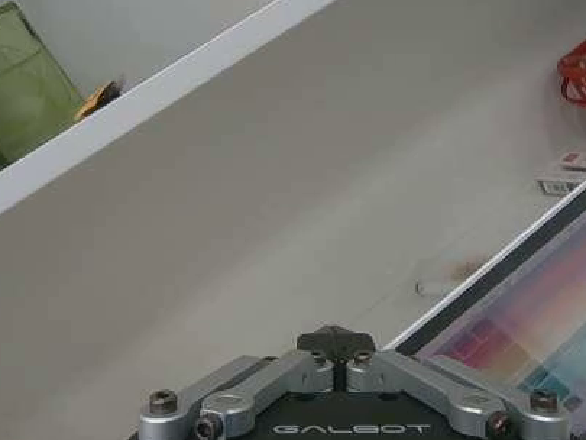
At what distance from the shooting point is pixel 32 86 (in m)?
0.395

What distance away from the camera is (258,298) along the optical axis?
611 mm

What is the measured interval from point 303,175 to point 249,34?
0.288m

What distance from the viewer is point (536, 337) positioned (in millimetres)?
292

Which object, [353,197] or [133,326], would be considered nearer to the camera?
[133,326]

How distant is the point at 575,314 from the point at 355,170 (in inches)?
13.73

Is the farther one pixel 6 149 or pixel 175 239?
pixel 175 239

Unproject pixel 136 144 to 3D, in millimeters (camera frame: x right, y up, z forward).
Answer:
(-148, 72, 542)

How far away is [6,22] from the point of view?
37.9cm

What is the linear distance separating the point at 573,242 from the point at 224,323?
402 mm

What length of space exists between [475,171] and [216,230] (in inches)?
12.55

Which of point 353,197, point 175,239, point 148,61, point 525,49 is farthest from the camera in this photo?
point 525,49

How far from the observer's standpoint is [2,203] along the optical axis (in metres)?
0.299

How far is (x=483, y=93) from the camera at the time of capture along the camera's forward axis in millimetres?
662

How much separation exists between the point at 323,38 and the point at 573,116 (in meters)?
0.349

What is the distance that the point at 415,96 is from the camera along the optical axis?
0.633 m

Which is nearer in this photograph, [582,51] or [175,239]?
[175,239]

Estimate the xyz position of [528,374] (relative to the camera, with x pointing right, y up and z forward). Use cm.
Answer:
(12.7, -8.3, 30.2)

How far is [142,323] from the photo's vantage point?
1.886 ft

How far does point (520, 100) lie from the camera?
0.681 metres

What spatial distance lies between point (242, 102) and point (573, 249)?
372 millimetres

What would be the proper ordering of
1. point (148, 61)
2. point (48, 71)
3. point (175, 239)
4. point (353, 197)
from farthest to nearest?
point (353, 197)
point (175, 239)
point (148, 61)
point (48, 71)

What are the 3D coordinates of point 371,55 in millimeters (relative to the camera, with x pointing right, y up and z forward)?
(84, 176, 606)
